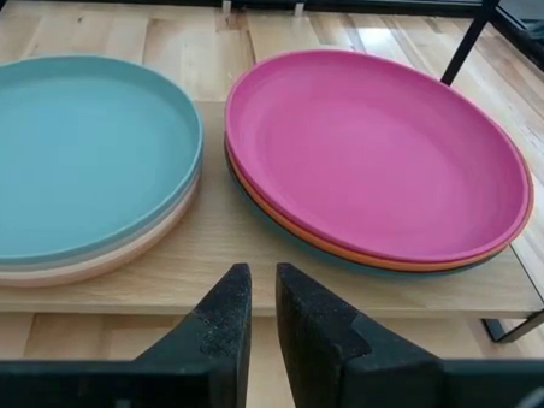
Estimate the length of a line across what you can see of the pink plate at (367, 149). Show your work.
True span ~ 18.9 cm
Edge pixels: (226, 107), (526, 207)
Span in pixels = sqrt((526 - 226)**2 + (207 - 107)**2) = 316 px
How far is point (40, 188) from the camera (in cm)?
24.5
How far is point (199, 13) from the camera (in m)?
0.549
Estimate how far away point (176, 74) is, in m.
0.446
